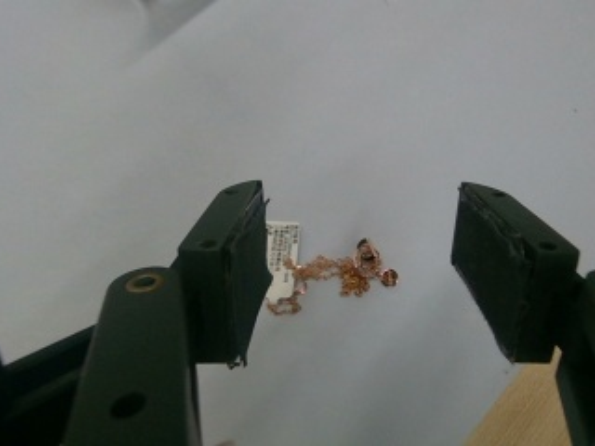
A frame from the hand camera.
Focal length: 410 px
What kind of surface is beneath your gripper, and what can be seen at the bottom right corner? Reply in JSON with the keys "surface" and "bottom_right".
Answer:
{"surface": "plain, pale white or grey surface", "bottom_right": "light brown, wood-like surface"}
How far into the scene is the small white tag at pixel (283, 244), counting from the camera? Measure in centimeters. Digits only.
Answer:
16.3
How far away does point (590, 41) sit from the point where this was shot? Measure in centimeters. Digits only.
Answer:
18.6
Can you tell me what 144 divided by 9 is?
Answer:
144 divided by 9 is 16.
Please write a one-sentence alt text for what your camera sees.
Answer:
A thin copper-coloured chain with a small white printed tag lies on a pale surface between two dark gripper fingers.
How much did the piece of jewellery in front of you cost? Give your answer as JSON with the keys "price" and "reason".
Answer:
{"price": null, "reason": "I can't tell the price, as nothing readable in the photo shows it."}
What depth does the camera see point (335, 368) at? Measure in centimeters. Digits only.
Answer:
15.0
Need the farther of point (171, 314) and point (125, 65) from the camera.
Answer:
point (125, 65)
